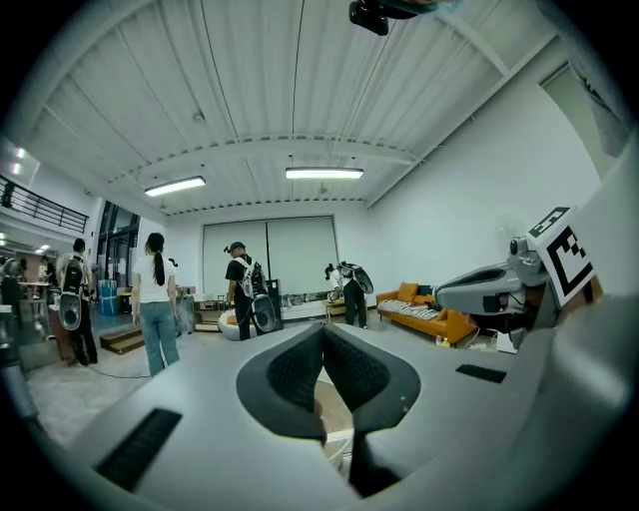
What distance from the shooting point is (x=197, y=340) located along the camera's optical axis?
2.262 metres

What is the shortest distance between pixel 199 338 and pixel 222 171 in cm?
338.6

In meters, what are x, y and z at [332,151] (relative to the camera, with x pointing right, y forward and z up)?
(0.193, 1.957, 1.478)

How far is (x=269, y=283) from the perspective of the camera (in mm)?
3043

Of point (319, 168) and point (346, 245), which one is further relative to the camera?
point (346, 245)

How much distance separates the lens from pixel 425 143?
1852mm

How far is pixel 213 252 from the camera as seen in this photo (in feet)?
12.154

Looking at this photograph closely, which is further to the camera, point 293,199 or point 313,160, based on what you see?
point 293,199

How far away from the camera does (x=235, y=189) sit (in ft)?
9.665

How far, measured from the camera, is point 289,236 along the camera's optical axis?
408.5 centimetres

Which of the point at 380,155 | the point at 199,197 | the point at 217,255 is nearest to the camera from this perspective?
the point at 380,155

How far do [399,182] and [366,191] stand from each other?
3.077 ft

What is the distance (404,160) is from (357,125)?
106.7cm

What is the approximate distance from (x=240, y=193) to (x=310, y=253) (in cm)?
233.3

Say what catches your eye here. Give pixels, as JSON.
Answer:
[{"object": "tan table", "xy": [334, 413]}]

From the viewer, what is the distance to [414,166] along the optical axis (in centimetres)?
227.5

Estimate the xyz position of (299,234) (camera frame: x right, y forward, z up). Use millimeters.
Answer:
(-578, 4132, 496)

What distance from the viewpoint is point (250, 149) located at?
177.6 centimetres
